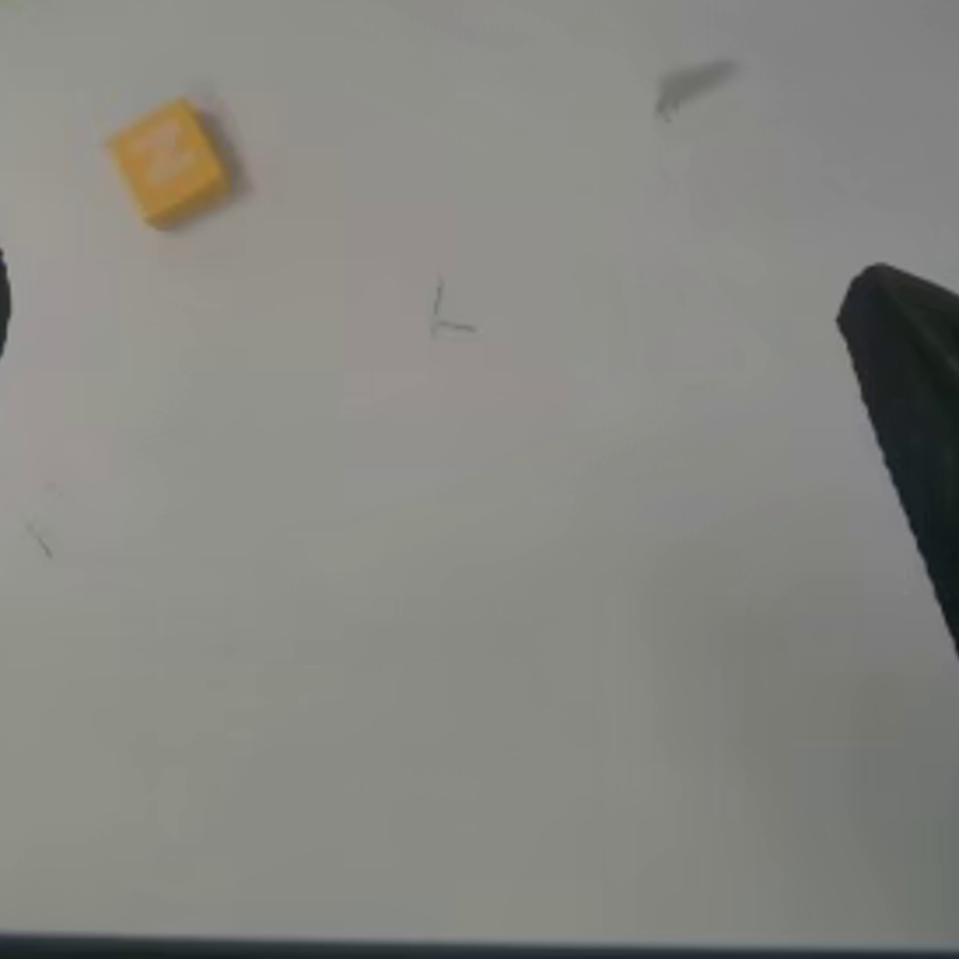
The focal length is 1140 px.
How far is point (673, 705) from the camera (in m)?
0.336
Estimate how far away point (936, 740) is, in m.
0.328
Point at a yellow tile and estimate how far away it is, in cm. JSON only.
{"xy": [169, 155], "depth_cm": 35.5}
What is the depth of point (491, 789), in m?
0.338
